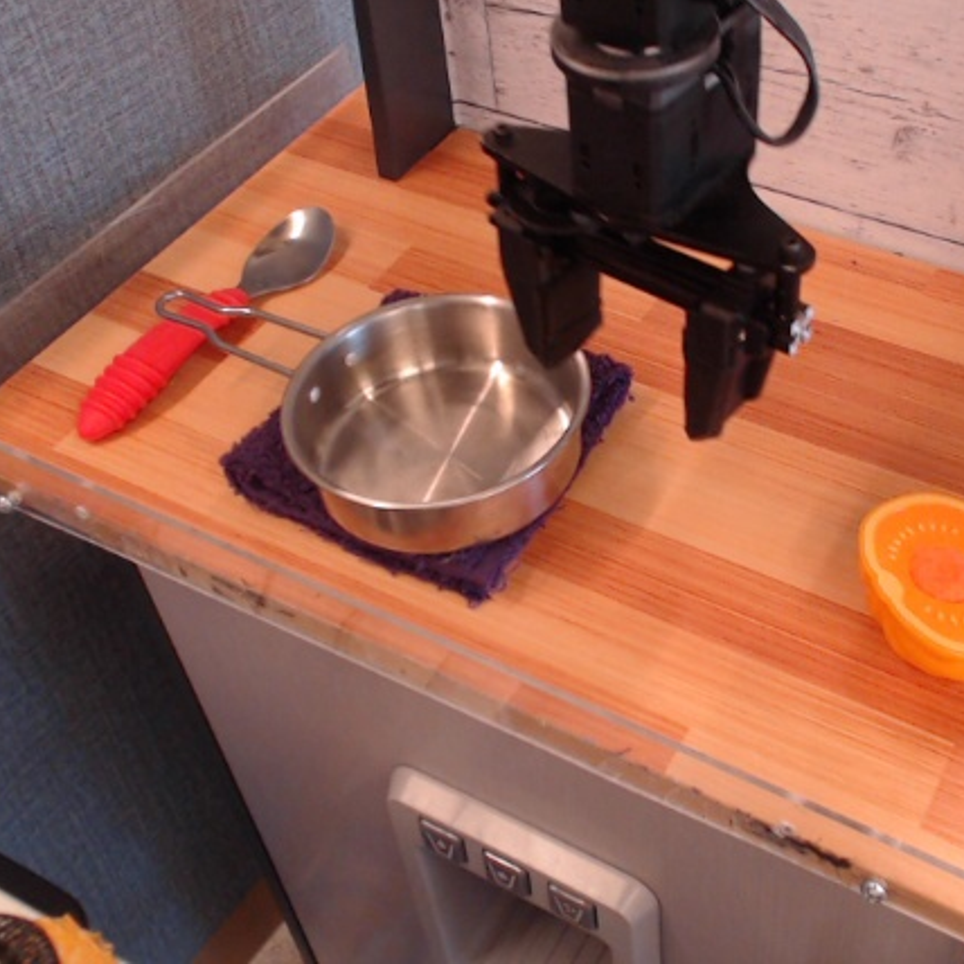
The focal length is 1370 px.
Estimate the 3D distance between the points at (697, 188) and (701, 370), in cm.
4.7
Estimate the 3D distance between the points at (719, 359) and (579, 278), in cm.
6.7
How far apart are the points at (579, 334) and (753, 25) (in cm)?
11.2
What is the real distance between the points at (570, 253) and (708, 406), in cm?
5.8
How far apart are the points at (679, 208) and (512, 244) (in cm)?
5.4
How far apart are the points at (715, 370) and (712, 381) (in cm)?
0.4
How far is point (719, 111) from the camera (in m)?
0.34
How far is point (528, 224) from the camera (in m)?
0.37
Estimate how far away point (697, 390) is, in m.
0.36
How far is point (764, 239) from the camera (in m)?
0.34
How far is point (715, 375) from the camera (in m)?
0.35
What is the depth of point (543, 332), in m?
0.39
